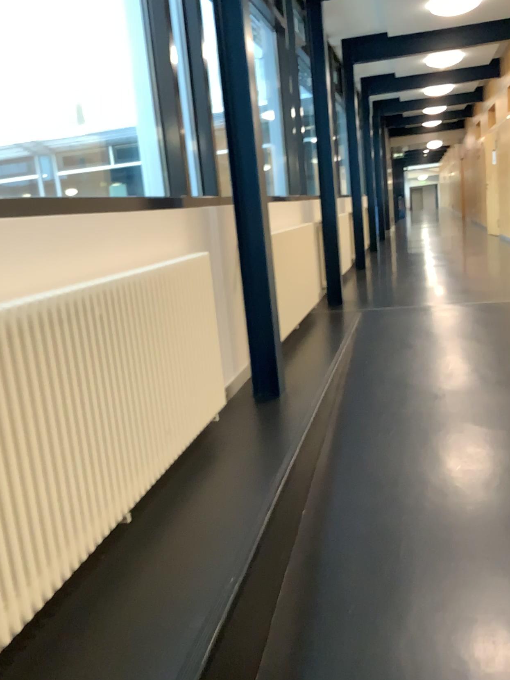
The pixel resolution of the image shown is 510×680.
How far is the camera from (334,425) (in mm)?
3618

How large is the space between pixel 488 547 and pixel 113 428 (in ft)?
4.74

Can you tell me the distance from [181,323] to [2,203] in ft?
3.47

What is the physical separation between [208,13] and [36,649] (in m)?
3.20

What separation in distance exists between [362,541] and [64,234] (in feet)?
5.25

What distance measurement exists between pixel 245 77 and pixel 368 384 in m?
1.96

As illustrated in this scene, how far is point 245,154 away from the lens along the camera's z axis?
342cm

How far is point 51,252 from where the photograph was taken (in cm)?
195

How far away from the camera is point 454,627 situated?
2066 mm

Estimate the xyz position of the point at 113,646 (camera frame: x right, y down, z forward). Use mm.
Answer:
(-343, 743, 1587)

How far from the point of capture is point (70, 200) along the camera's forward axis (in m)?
2.09

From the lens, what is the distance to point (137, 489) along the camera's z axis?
7.32ft

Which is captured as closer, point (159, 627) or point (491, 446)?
point (159, 627)

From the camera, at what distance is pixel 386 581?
7.62ft

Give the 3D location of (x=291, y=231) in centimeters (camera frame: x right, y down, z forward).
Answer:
(28, -82, 498)

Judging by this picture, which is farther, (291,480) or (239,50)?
(239,50)

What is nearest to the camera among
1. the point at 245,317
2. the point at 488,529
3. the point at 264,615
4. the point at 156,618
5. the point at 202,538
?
the point at 156,618

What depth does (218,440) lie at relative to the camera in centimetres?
302

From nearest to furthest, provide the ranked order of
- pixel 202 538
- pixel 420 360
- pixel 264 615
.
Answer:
1. pixel 264 615
2. pixel 202 538
3. pixel 420 360

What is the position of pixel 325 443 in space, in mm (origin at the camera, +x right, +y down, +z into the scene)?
(354, 520, 3317)

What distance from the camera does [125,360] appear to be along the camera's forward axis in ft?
7.12

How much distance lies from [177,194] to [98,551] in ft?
6.43

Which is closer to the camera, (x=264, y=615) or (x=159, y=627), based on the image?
(x=159, y=627)
